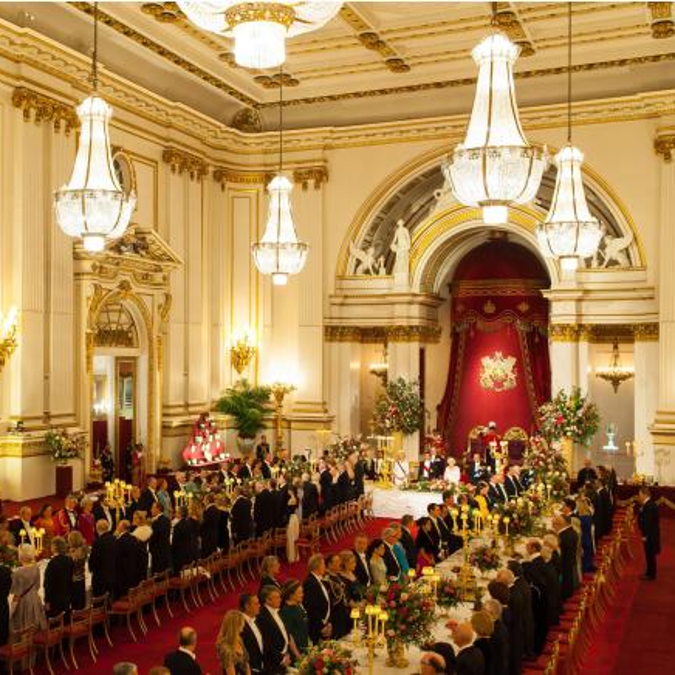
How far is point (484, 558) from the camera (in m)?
10.406
